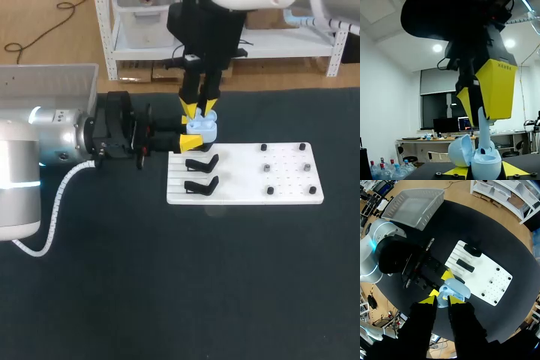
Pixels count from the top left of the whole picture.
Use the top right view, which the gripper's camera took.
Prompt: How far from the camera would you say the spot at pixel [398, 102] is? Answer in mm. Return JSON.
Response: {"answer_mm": 2795}

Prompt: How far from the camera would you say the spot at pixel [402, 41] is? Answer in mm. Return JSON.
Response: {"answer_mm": 2177}

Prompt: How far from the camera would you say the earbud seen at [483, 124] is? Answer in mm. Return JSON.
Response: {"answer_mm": 85}

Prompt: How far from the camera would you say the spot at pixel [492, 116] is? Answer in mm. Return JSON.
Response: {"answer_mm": 77}

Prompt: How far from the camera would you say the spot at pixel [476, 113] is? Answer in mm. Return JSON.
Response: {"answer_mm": 105}

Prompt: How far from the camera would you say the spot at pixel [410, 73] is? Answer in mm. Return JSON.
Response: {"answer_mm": 3509}

